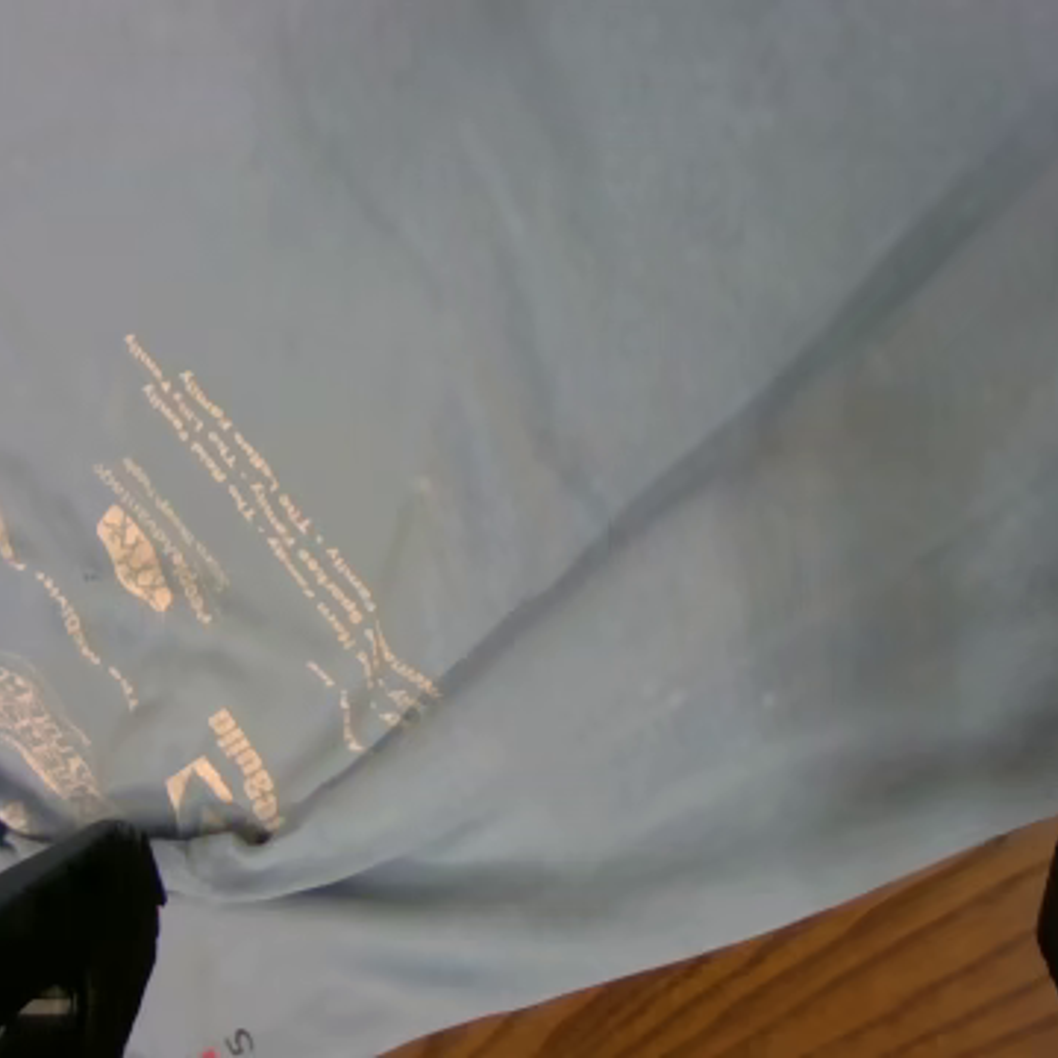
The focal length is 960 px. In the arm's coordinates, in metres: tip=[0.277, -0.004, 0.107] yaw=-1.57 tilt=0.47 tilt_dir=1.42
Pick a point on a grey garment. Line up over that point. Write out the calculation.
Grey garment: at (565, 465)
Where the gripper would land: (862, 519)
Error right in the picture ≈ -0.069 m
Error up in the picture ≈ 0.001 m
Picture right, in the arm's axes = (cos(yaw), sin(yaw)) = (cos(-1.57), sin(-1.57)) = (0.001, -1.000)
Picture up, in the arm's axes = (-sin(yaw), cos(yaw)) = (1.000, 0.001)
Move = error right · picture right + error up · picture up = -0.069 · (0.001, -1.000) + 0.001 · (1.000, 0.001) = (0.001, 0.069) m
Target = tip + move = (0.277, -0.004) + (0.001, 0.069) = (0.278, 0.065) m
Distance to move = √(0.001² + 0.069²) = 0.069 m
Lined up before moving (within 0.02 m)? 0.069 ≥ 0.02, so no
